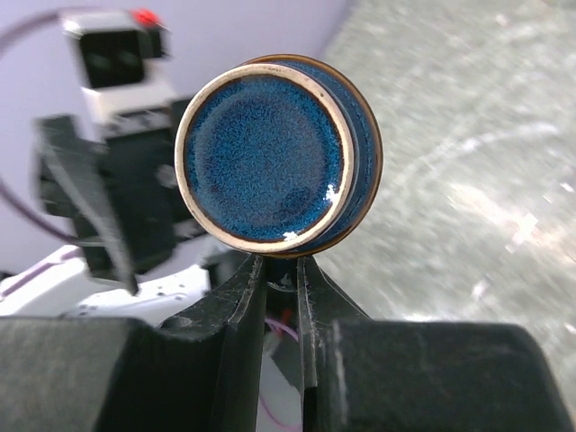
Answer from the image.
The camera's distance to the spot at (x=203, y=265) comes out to 50 centimetres.
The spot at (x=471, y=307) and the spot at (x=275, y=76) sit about 39 centimetres from each other.
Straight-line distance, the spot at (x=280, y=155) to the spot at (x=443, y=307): 39 centimetres.
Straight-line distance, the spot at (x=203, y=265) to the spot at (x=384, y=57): 46 centimetres.
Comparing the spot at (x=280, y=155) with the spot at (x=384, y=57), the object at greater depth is the spot at (x=384, y=57).
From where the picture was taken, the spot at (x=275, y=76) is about 9 centimetres away.
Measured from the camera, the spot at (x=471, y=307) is 40 centimetres away.
